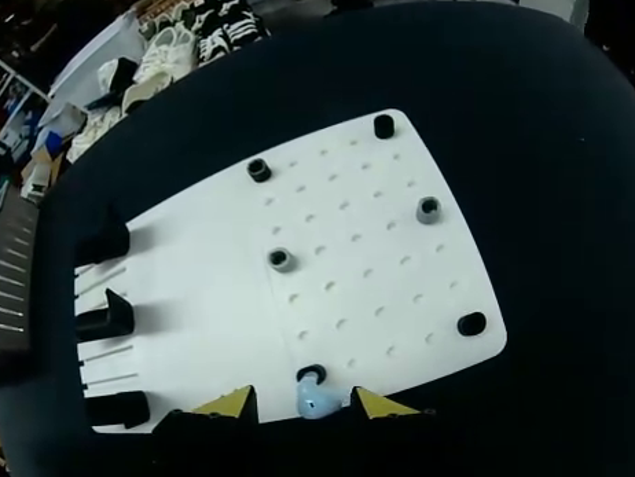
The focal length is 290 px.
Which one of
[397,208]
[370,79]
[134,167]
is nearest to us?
[397,208]

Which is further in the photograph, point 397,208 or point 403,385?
point 397,208

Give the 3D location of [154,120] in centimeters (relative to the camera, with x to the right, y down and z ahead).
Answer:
(-16.6, -13.0, 25.2)

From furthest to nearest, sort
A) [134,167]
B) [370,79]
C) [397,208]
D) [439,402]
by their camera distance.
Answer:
1. [134,167]
2. [370,79]
3. [397,208]
4. [439,402]

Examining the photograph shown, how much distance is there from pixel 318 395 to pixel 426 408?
6.3cm

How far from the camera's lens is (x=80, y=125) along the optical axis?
1.209 metres

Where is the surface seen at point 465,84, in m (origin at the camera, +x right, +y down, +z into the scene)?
(0.115, -0.125, 0.183)

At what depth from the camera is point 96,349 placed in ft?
0.544

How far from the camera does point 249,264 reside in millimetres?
159

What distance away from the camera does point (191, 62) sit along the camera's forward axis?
656 millimetres

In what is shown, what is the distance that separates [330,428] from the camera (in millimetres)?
125

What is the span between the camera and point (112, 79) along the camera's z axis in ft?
1.959

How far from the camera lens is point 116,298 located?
0.464 feet

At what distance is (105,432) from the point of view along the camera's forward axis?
0.144 m

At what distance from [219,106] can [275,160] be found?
10.2 cm

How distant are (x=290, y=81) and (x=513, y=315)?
0.231 meters

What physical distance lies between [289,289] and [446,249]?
8.4 cm

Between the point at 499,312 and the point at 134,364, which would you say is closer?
the point at 499,312

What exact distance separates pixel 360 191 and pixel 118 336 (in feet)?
0.595

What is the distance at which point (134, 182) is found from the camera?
224 mm

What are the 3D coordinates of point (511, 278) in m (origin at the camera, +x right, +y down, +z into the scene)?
(0.106, 0.018, 0.132)

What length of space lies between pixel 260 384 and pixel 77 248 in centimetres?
17.5

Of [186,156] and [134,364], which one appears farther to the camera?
[186,156]
